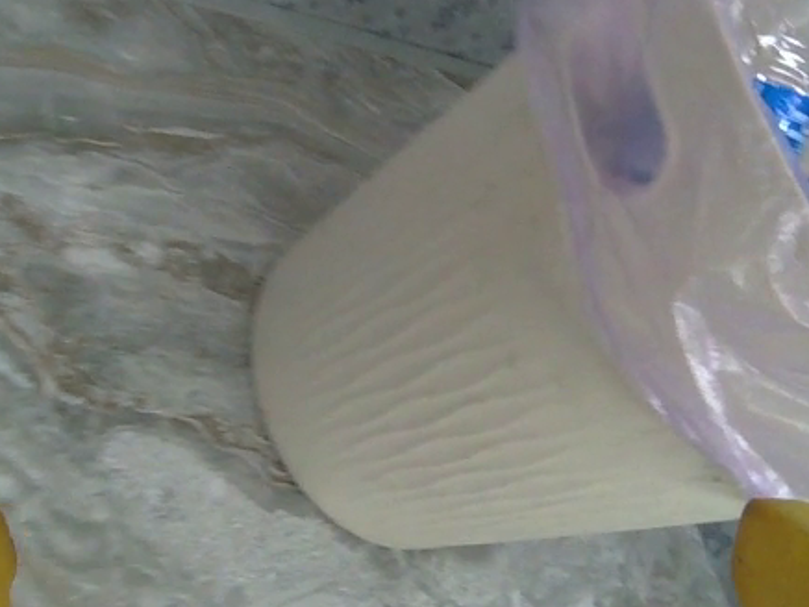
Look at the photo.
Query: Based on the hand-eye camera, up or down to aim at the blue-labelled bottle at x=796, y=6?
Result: up
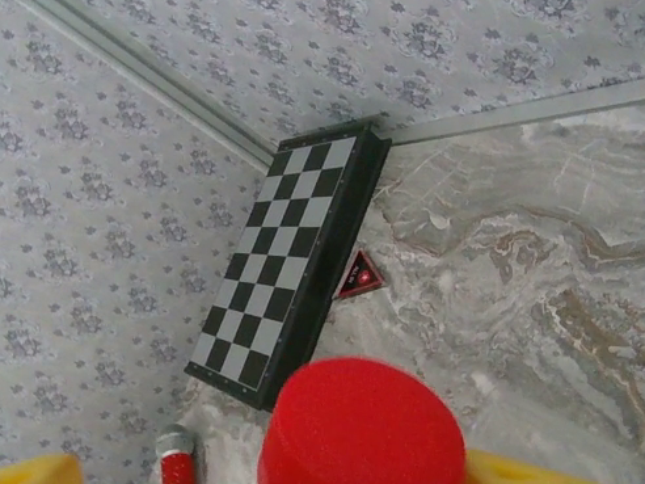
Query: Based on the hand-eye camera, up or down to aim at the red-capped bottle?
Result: up
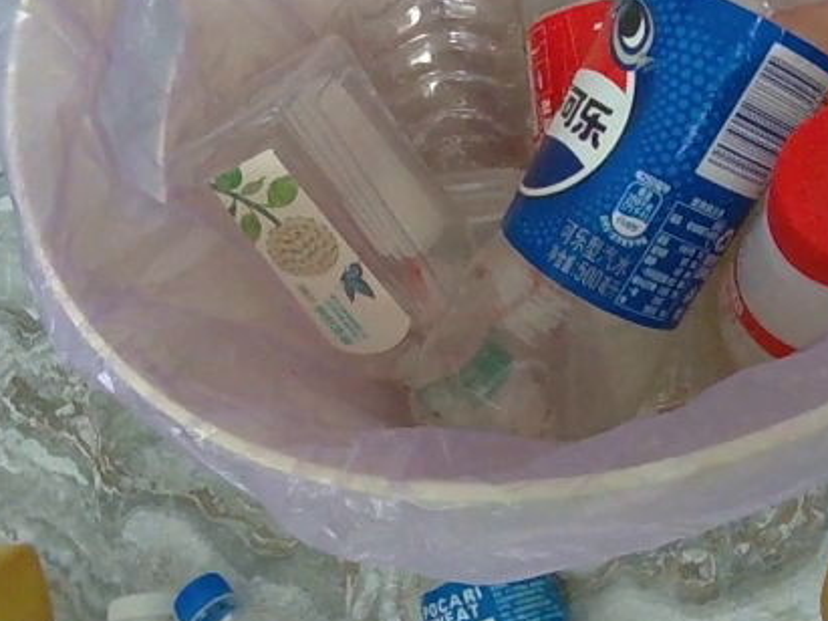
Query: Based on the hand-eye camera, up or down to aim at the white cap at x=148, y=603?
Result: down
